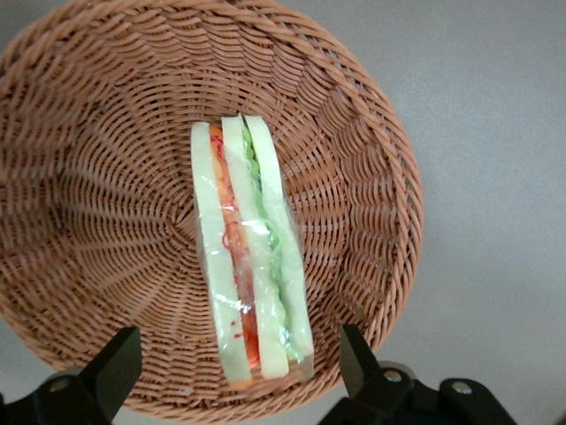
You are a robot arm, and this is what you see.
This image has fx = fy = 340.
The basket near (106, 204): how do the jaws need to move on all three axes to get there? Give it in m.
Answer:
0.118 metres to the left, then 0.046 metres up, then 0.095 metres forward.
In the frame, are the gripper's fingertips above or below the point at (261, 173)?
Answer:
Below.
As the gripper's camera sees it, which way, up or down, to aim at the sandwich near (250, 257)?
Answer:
Up.
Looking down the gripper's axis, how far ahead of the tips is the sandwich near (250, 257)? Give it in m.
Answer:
~0.013 metres.
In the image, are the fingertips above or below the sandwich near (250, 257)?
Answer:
Below.
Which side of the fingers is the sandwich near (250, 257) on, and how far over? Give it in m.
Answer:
0.005 metres to the left.
